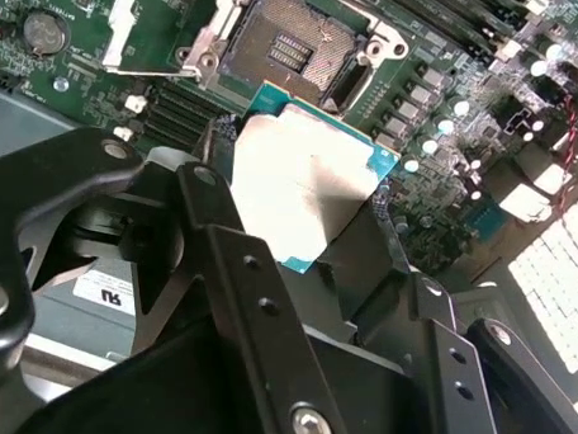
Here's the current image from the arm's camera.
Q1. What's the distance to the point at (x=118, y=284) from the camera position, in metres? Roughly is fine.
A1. 0.21 m

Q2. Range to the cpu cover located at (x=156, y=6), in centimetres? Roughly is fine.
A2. 24 cm

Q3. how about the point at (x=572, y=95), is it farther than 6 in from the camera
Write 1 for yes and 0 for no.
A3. 1

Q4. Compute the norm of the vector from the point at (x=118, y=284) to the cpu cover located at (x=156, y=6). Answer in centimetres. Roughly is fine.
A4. 14 cm

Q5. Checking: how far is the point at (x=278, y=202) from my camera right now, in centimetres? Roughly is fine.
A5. 15 cm

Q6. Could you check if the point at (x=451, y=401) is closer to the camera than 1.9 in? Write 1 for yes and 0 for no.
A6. 0

